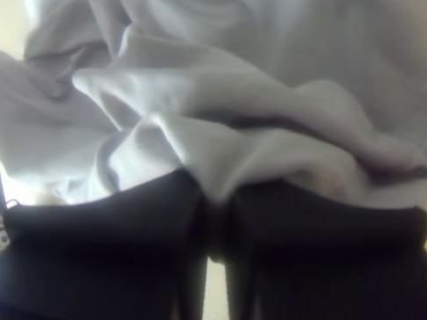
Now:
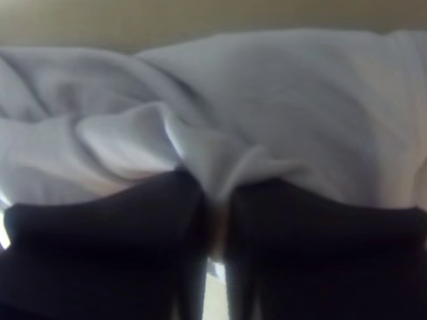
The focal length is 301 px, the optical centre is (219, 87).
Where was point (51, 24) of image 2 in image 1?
out of view
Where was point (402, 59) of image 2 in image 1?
out of view
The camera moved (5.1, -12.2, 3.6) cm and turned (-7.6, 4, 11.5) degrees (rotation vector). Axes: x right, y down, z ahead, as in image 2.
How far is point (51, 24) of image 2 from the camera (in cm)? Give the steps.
Same point in image 1: out of view, so can't triangulate
Estimated depth ≈ 20.4 cm
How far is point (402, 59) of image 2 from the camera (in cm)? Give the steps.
Same point in image 1: out of view, so can't triangulate
Estimated depth ≈ 8.6 cm
